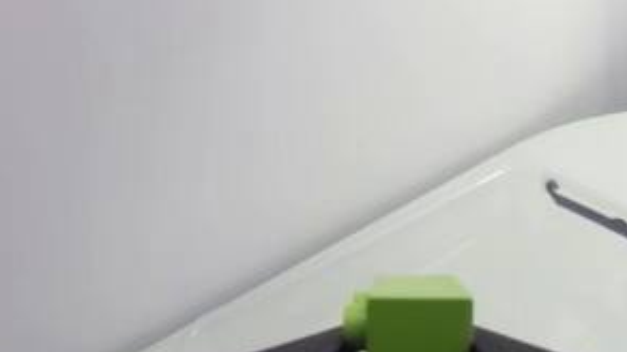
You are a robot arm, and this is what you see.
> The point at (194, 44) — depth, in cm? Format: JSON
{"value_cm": 48.2}
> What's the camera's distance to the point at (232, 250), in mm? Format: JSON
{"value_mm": 575}
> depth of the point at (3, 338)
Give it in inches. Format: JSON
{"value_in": 17.6}
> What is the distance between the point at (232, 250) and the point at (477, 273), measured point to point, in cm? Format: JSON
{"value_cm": 31.8}
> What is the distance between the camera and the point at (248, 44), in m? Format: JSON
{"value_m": 0.512}
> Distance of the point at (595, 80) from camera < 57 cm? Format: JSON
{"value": false}
